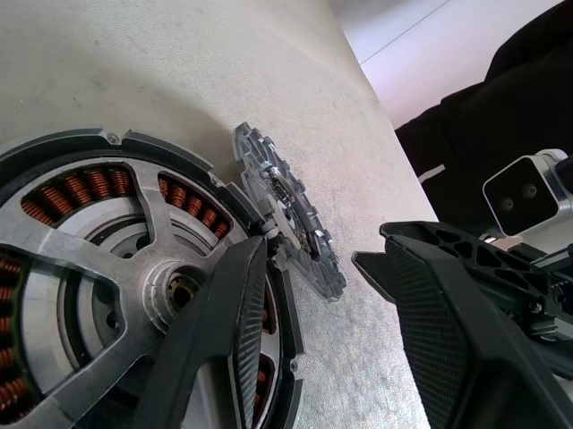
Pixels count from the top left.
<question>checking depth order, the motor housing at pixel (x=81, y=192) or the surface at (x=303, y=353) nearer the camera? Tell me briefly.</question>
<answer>I'd say the motor housing at pixel (x=81, y=192).</answer>
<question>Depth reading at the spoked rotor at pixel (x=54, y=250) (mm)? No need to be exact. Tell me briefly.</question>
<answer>That's 74 mm.</answer>
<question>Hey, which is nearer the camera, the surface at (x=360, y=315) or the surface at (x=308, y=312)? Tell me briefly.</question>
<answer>The surface at (x=308, y=312) is in front.</answer>
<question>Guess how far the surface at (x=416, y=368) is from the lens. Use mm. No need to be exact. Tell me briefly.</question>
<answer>82 mm, roughly.</answer>
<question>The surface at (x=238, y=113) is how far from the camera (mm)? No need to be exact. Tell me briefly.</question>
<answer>217 mm.</answer>
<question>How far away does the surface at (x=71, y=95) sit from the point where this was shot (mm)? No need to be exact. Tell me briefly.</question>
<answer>Roughly 125 mm.</answer>
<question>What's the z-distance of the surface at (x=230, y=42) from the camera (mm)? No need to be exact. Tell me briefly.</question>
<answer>The depth is 258 mm.</answer>
